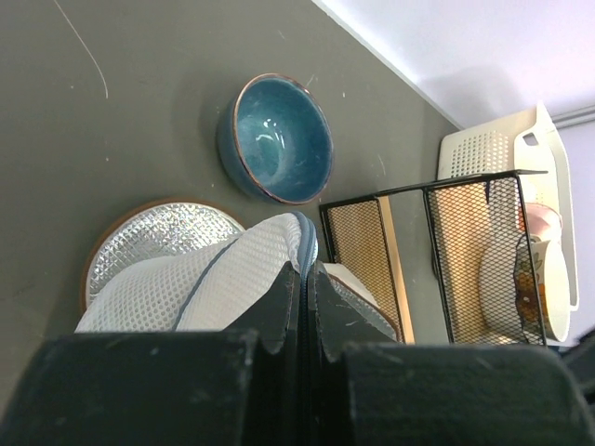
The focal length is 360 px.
(1) Which of these is closer to the viewer: the point at (97, 277) or the point at (495, 342)?
Solution: Between the point at (97, 277) and the point at (495, 342), the one closer to the camera is the point at (97, 277).
(2) In this image, which is closer: the point at (103, 47) or the point at (210, 150)?
Solution: In the comparison between the point at (103, 47) and the point at (210, 150), the closer to the camera is the point at (103, 47).
(3) How far off is the point at (350, 203) from whoever took this picture?
Solution: The camera's distance to the point at (350, 203) comes out to 46.5 centimetres.
